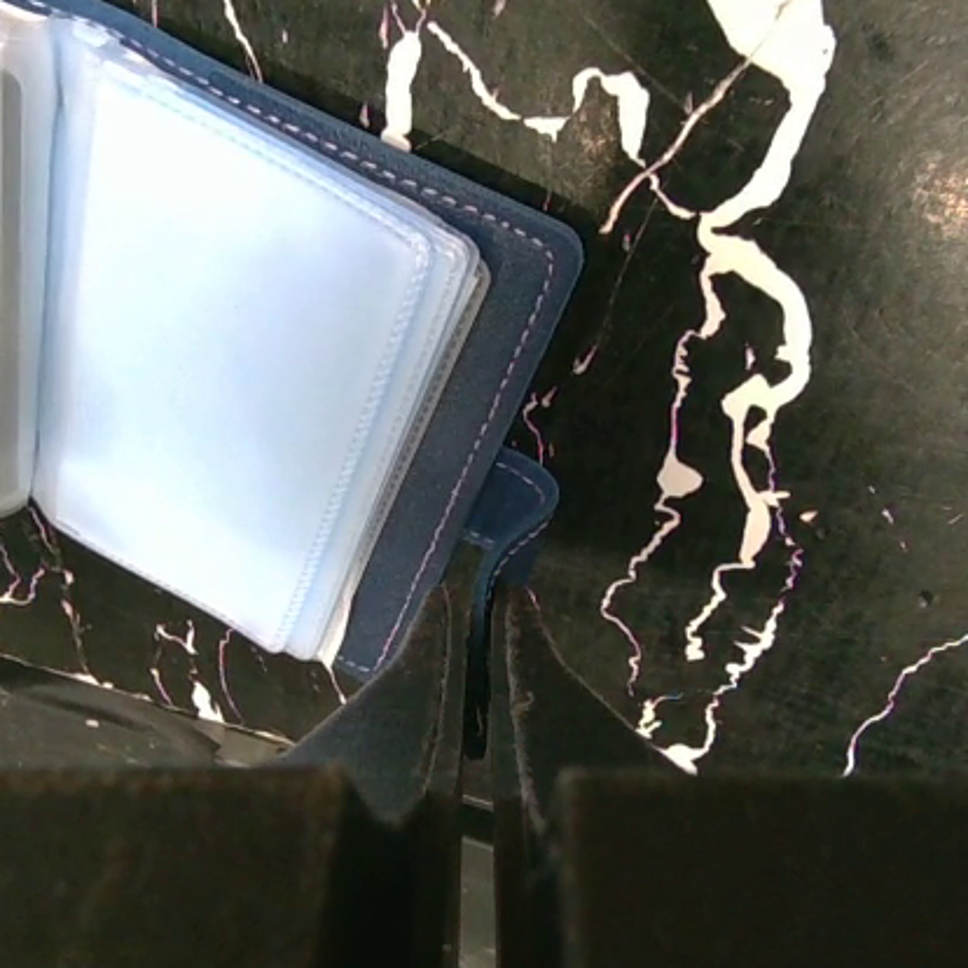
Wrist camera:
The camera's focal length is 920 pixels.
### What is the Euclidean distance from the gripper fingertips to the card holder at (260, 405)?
4.9 centimeters

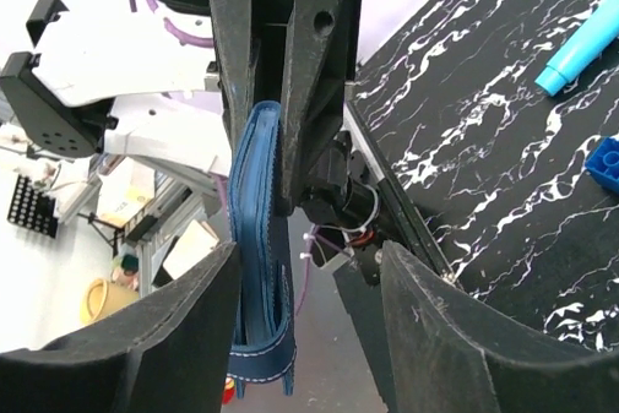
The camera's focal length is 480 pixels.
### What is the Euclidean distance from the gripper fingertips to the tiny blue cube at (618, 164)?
35.6 centimeters

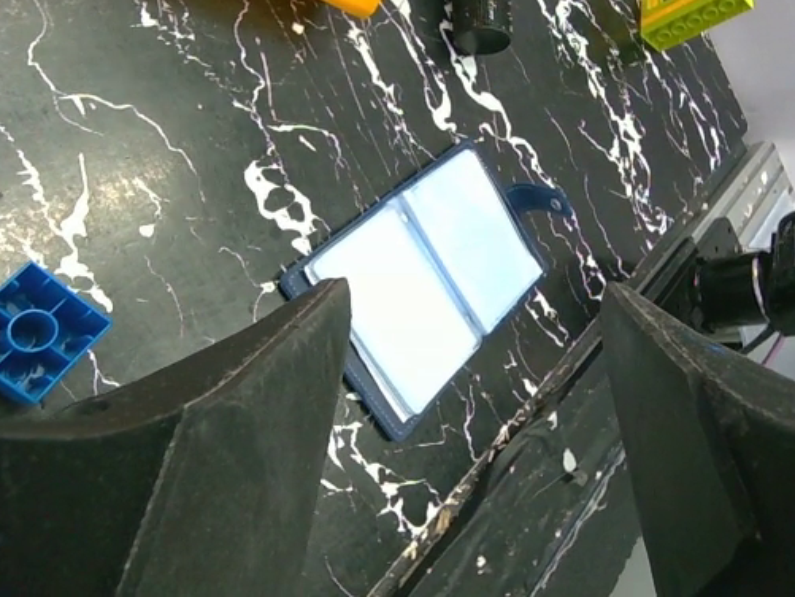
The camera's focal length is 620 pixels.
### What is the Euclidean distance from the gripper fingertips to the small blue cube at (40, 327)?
14.9 centimeters

